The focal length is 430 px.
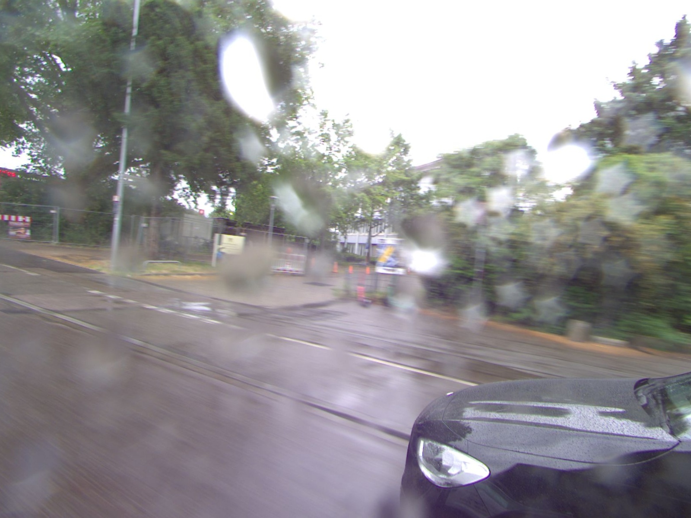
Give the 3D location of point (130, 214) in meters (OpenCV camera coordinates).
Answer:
(-13.63, -2.68, 28.05)

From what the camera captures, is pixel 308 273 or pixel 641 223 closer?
pixel 641 223

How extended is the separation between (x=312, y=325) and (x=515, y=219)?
6.09m

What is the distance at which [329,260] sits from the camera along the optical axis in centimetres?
3631

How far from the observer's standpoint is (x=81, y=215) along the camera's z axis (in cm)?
2574

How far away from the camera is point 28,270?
1375 centimetres

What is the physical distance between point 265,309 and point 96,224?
19.5 metres

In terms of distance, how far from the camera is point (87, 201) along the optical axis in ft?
91.2

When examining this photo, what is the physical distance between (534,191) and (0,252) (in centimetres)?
2014

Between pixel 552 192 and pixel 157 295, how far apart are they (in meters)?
11.1

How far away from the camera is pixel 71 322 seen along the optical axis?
769 centimetres

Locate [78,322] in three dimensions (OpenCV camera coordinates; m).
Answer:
(-4.63, 1.07, 7.69)

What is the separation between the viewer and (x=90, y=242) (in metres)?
24.7

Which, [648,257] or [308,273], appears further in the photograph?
[308,273]

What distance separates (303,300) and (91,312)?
603cm

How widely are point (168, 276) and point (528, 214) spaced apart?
12.5 m

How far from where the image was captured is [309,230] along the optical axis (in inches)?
1298

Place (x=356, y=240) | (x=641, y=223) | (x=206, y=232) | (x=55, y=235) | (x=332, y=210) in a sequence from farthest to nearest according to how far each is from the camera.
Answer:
(x=356, y=240)
(x=206, y=232)
(x=332, y=210)
(x=55, y=235)
(x=641, y=223)

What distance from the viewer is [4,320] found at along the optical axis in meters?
7.07

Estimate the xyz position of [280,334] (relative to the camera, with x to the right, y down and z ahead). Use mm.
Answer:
(-1190, 1350, 7978)

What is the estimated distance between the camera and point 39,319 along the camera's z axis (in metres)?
7.55

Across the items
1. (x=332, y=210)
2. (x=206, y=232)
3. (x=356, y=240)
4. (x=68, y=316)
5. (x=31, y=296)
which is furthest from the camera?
(x=356, y=240)

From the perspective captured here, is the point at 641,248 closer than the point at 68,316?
No
